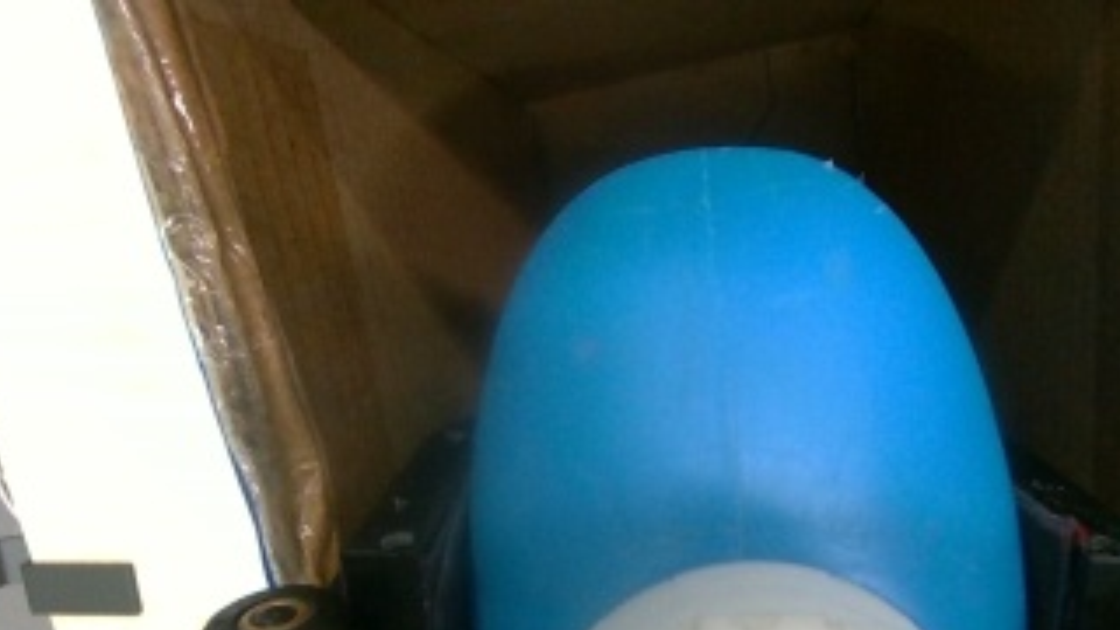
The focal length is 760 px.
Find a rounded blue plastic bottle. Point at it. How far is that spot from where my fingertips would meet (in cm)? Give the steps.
Where the fingertips would meet: at (705, 471), depth ≈ 11.4 cm
Rounded blue plastic bottle: at (736, 407), depth ≈ 7.3 cm
Ahead = object depth − fingertip depth = 7.3 − 11.4 = -4.1 cm
Right of the fingertips ≈ 0.0 cm
Down from the fingertips ≈ -0.9 cm
Total distance = √(ahead² + right² + down²) = √((-4.1)² + 0.0² + (-0.9)²) = 4.2 cm
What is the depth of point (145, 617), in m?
0.292
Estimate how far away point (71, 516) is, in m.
0.284
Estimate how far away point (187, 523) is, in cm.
28.0
